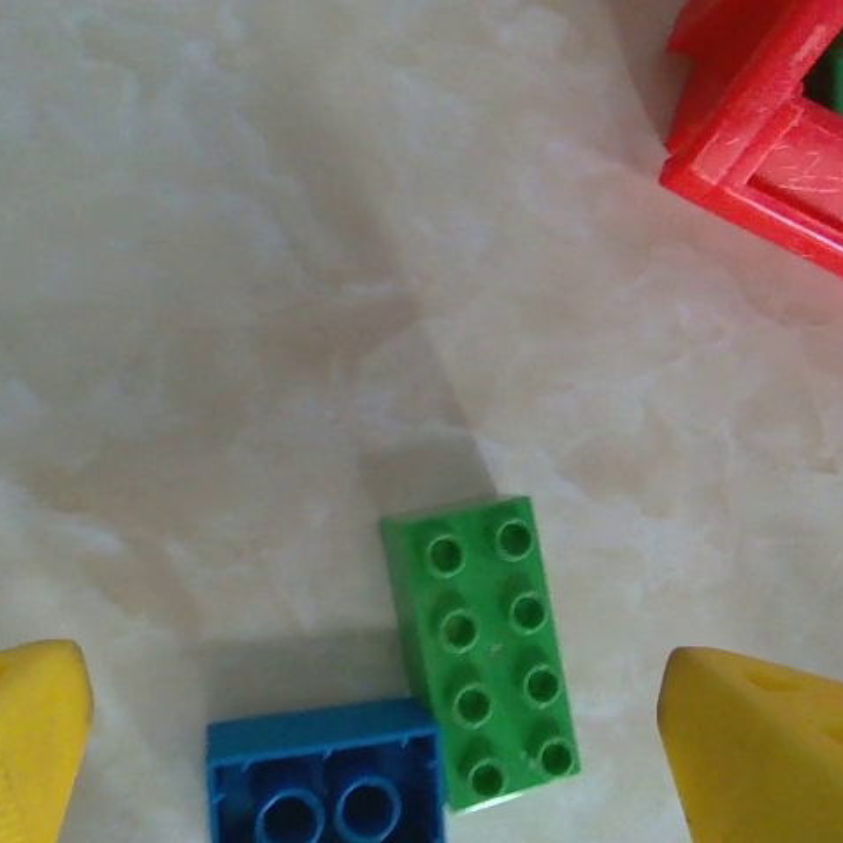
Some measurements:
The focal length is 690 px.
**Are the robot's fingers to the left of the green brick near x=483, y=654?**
yes

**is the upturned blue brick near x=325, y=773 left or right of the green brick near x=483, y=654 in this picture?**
left

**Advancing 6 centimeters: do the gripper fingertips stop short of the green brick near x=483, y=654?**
no

